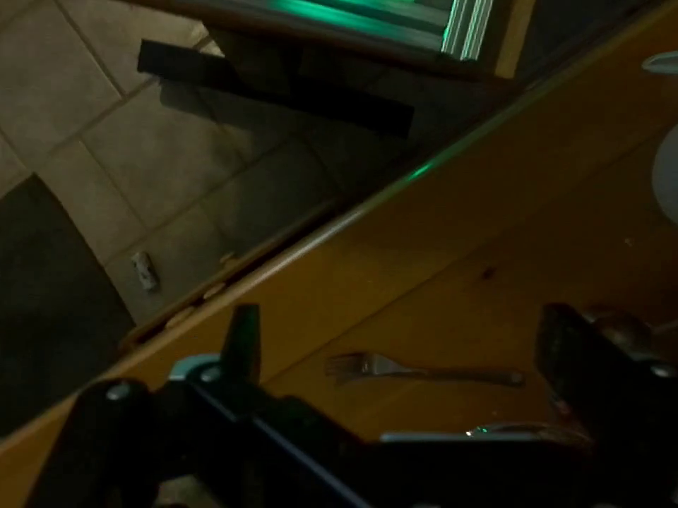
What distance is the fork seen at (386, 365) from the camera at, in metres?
0.466 metres
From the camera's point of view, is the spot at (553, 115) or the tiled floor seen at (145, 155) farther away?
The tiled floor seen at (145, 155)
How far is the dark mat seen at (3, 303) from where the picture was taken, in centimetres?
137.7 centimetres
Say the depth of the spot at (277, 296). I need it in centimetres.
45.7 centimetres
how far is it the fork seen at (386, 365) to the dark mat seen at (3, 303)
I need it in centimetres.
133.4 centimetres
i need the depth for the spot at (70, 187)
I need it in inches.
54.5 inches
